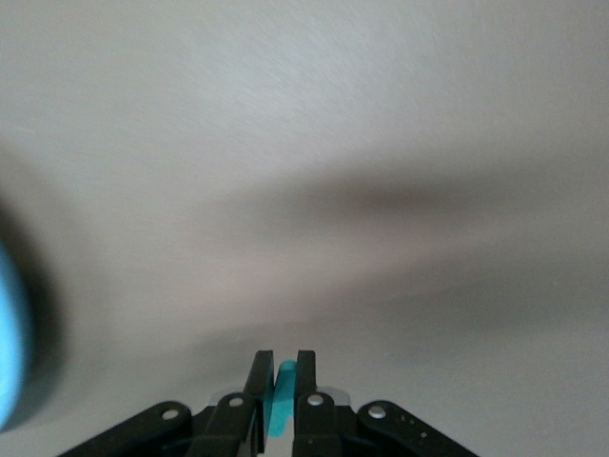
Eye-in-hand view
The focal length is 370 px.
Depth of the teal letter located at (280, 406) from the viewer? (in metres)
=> 0.142 m
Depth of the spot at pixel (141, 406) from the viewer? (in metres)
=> 0.219 m
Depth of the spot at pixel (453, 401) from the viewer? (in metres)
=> 0.197 m
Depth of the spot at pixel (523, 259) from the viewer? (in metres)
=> 0.174 m
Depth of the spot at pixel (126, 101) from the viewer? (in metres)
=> 0.174 m
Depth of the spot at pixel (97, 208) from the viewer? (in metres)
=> 0.189 m
